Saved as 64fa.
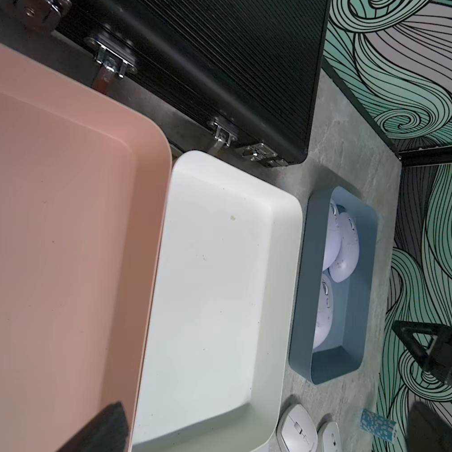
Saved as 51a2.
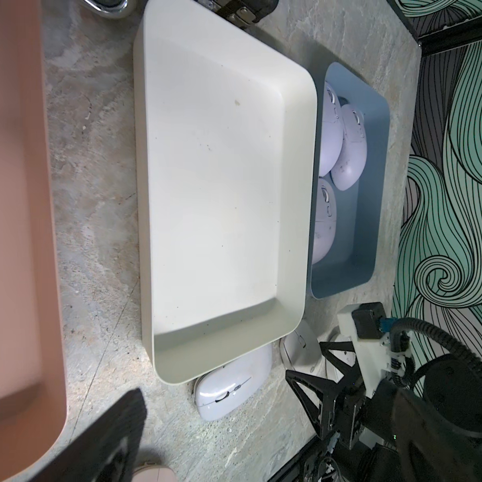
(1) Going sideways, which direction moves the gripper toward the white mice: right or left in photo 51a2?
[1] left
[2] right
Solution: [2] right
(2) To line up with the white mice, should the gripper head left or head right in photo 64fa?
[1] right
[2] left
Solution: [1] right
